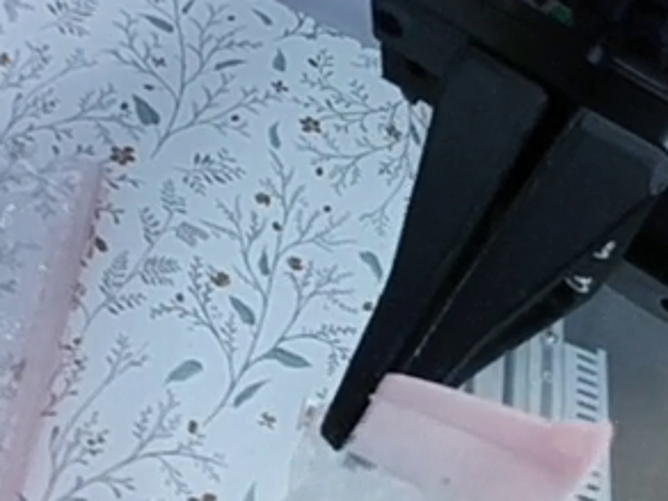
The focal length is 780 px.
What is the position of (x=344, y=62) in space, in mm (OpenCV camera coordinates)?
(8, -169, 693)

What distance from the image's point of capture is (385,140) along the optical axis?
646mm

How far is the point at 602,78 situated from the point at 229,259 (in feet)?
1.288

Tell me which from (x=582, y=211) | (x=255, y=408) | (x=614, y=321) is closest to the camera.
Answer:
(x=582, y=211)

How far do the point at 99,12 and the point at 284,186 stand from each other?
223 mm

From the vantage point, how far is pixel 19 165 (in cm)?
49.1

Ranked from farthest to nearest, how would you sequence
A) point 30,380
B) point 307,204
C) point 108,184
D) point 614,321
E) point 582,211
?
point 614,321, point 307,204, point 108,184, point 30,380, point 582,211

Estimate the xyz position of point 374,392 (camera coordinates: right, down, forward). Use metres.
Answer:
(0.007, 0.026, 0.141)

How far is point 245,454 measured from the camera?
0.431 m

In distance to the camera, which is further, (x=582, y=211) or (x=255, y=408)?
(x=255, y=408)

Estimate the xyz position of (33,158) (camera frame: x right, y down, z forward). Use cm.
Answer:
(-20.4, -5.7, 49.9)

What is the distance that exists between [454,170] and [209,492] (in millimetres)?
318

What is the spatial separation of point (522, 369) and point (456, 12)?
430 millimetres

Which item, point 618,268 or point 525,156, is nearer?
point 525,156

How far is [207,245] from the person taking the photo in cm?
51.1

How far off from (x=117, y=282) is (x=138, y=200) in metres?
0.068

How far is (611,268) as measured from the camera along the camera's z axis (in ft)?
0.528

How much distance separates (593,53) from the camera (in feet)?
0.462

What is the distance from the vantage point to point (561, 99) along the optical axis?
0.459 ft

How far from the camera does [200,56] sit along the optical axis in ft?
2.049

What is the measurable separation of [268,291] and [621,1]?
388 mm

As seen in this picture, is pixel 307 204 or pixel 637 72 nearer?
pixel 637 72

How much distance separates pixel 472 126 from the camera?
141mm
